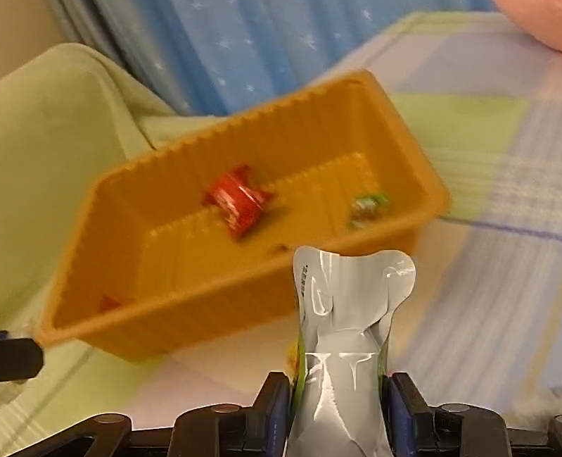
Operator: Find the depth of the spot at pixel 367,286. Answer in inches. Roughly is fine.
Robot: 6 in
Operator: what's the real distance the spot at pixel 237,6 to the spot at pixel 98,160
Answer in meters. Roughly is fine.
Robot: 0.51 m
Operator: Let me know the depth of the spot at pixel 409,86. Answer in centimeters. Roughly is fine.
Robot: 54 cm
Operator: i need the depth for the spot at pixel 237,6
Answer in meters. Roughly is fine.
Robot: 1.07 m
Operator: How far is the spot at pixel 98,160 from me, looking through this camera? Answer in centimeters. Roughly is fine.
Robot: 126 cm
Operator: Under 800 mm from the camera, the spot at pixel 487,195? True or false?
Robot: true
